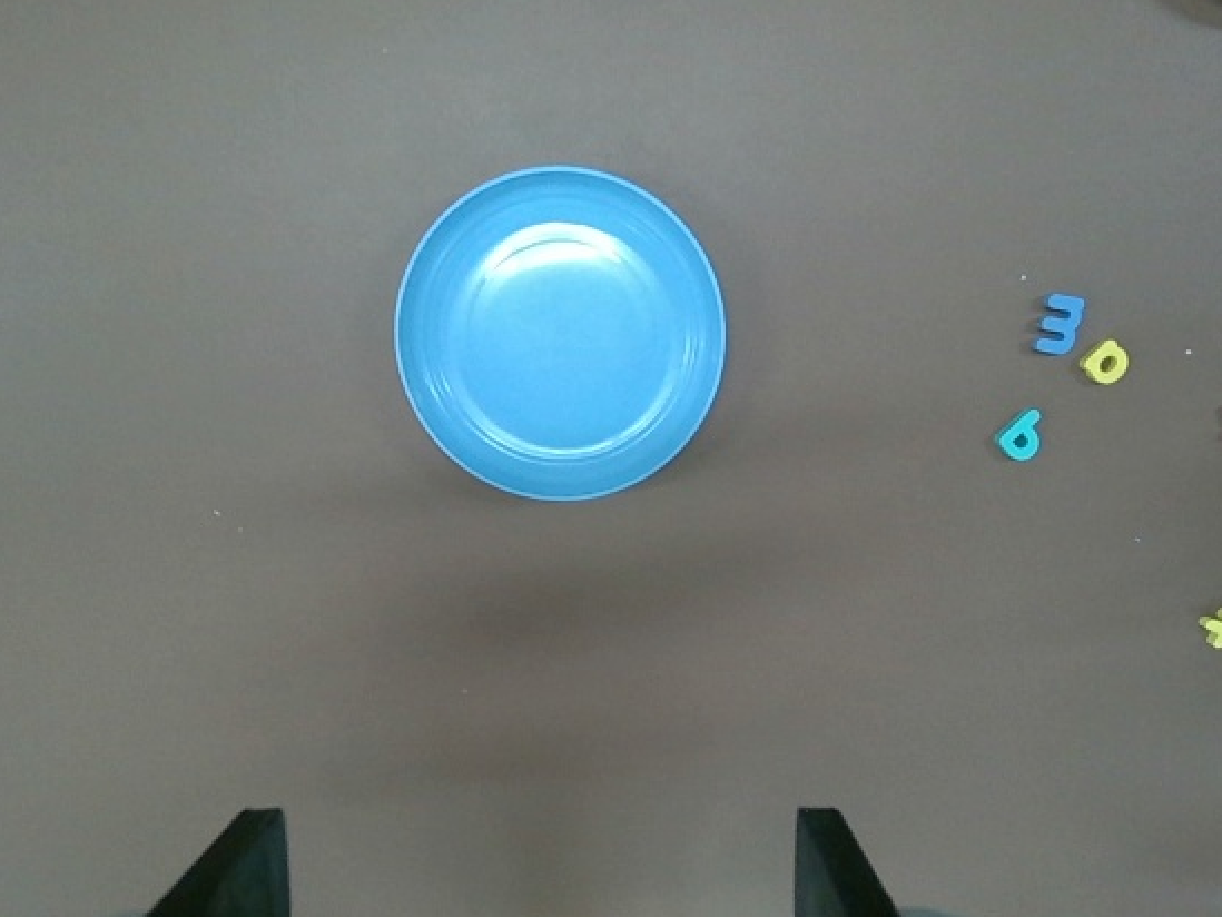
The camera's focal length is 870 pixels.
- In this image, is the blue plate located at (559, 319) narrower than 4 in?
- No.
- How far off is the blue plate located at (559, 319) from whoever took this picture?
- 20.9 in.
